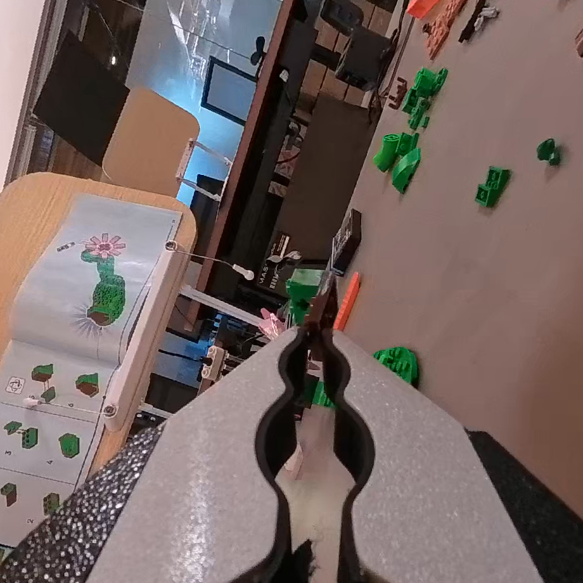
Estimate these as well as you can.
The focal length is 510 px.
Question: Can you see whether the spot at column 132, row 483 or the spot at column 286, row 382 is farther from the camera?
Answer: the spot at column 286, row 382

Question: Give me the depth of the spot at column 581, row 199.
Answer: approximately 17.2 centimeters

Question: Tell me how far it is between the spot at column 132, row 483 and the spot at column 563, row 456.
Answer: approximately 11.3 centimeters

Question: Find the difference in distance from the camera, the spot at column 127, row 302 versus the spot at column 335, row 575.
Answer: approximately 30.1 centimeters

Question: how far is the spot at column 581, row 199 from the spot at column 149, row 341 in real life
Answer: approximately 44.4 centimeters

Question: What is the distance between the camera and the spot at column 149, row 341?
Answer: approximately 53.4 centimeters

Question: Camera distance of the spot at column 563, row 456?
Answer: approximately 13.0 centimeters

